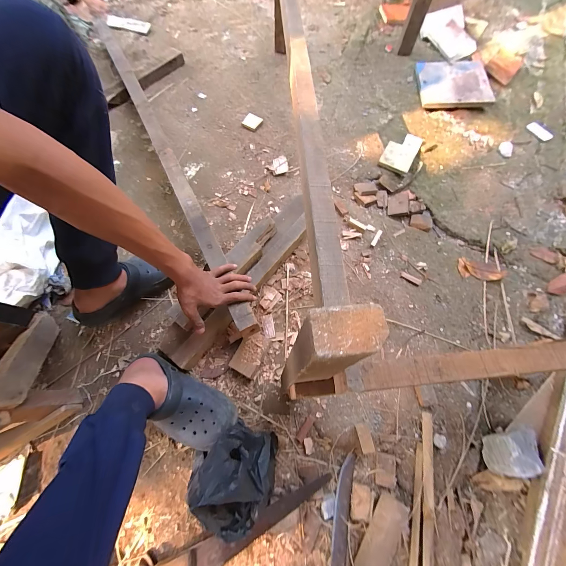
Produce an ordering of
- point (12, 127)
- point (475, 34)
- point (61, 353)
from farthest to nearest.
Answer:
point (475, 34) → point (61, 353) → point (12, 127)

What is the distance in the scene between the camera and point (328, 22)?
1.241 meters

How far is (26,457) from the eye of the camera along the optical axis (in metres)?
0.566

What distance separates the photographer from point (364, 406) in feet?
1.982

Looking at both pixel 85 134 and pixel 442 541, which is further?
pixel 442 541

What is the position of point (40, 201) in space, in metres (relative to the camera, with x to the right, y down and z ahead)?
(-0.266, -0.090, 0.290)

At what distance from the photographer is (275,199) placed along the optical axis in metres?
0.822

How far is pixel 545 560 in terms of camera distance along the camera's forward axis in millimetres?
477

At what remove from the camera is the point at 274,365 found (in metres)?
0.637

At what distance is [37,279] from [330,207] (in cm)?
69.8

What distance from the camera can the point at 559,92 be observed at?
1057mm

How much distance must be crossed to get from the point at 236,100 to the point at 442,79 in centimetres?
80.9

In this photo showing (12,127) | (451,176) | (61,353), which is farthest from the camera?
(451,176)

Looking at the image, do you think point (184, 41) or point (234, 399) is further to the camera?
point (184, 41)

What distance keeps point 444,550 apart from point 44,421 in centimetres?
83.7

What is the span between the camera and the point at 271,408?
603mm

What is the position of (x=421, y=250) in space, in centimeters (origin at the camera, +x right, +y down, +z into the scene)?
(40.2, -9.5, 77.0)

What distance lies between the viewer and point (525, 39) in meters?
1.240

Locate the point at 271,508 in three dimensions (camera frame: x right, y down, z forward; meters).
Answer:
(-0.022, 0.443, 0.520)

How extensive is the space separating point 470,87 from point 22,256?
152.2 centimetres

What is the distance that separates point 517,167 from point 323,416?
3.448 ft

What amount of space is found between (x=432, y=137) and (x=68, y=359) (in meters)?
1.316

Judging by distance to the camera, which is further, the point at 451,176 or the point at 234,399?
the point at 451,176
